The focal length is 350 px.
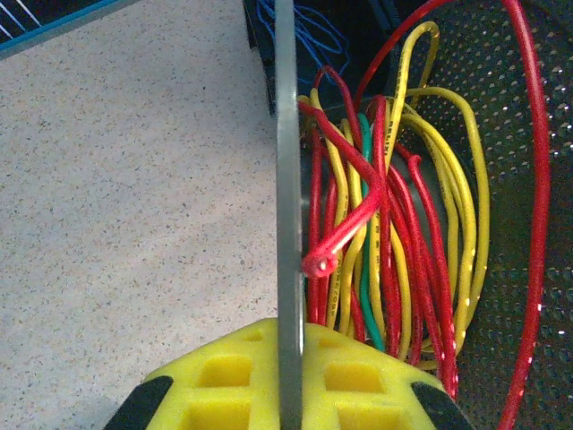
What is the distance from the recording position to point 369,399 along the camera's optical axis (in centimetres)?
5.8

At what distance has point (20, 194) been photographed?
14.18 inches

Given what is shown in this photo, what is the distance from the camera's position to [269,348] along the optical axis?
0.074 m

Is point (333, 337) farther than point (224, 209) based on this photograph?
No

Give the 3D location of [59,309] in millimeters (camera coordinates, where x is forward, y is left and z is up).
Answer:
(329, 216, -90)

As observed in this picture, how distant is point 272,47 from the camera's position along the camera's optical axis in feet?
1.007

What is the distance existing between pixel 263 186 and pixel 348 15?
0.218 meters

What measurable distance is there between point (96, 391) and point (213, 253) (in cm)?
15.9

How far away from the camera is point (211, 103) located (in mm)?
384

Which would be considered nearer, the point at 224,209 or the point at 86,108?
the point at 224,209

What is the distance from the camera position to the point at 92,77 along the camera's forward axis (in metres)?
0.396

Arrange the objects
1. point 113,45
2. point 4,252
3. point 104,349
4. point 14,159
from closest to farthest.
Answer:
point 104,349 < point 4,252 < point 14,159 < point 113,45

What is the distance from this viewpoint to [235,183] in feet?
1.178

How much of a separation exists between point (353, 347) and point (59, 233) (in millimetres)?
366

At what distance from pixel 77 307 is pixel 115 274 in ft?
0.151

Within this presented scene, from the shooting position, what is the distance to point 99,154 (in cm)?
37.0

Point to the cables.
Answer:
(385, 224)

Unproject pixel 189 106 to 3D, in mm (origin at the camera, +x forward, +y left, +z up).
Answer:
(384, 107, 120)
